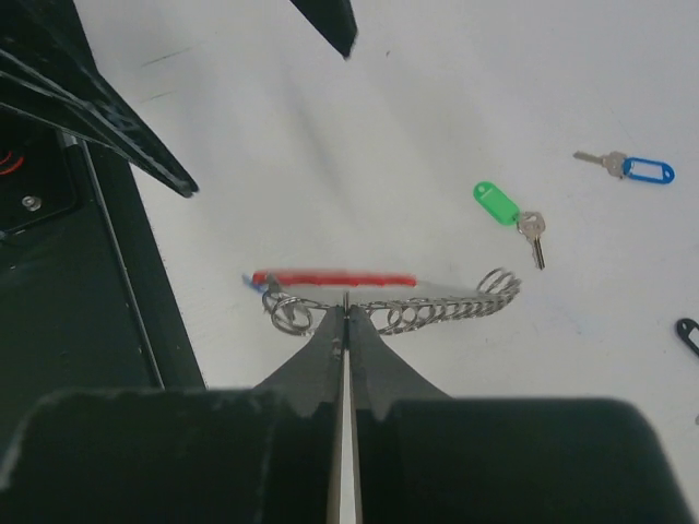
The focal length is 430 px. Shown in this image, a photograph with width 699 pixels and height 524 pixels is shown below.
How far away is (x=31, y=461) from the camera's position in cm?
3.1

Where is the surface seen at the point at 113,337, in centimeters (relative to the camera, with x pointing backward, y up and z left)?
(-34.6, -5.7, 19.5)

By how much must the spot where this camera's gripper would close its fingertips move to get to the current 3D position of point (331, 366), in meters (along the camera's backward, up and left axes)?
(0.056, -0.004, 0.003)

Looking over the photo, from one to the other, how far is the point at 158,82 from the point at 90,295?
21.4cm

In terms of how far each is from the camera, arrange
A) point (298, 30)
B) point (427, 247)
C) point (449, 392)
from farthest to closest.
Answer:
point (298, 30)
point (427, 247)
point (449, 392)

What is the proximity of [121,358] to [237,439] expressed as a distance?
36.3 centimetres

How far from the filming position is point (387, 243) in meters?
0.373

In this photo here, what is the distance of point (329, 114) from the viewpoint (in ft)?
1.328

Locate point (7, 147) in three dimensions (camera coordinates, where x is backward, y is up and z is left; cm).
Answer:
(-37.3, 10.6, 30.4)

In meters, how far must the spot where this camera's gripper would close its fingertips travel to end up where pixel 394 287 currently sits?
0.217

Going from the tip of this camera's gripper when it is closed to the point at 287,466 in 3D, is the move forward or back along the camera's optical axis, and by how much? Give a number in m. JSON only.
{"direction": "back", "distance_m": 0.108}

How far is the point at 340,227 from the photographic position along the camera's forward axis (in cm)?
37.6

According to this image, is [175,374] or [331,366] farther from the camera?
[175,374]

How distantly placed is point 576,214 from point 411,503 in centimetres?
41.0

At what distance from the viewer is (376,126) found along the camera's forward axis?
40.2 centimetres

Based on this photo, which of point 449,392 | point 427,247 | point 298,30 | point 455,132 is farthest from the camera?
point 298,30

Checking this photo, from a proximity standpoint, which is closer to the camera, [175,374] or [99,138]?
[99,138]

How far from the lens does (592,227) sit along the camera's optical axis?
0.379 m

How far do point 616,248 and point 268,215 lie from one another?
31.0 cm

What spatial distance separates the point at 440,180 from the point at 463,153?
3.6 cm

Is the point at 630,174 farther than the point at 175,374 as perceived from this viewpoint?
Yes

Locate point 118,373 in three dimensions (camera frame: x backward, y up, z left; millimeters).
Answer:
(-339, -85, 186)

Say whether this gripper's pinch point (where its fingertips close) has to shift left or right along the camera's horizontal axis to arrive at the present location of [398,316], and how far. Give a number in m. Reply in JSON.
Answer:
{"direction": "right", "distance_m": 0.041}

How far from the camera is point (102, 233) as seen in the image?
0.370m

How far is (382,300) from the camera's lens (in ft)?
1.174

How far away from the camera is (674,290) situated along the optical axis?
36.5cm

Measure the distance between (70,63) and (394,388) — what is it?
4.47 inches
